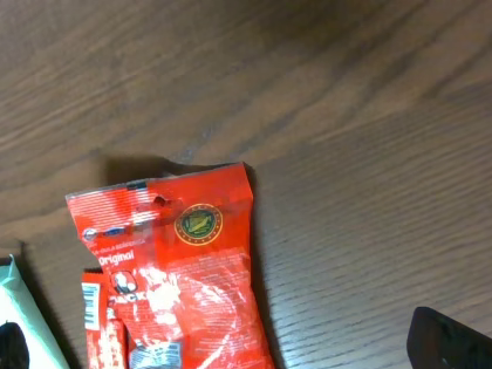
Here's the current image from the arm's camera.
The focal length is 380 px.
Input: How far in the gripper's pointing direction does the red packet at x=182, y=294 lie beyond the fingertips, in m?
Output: 0.113
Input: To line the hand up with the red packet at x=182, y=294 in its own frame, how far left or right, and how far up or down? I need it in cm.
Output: left by 1.6, down by 6.9
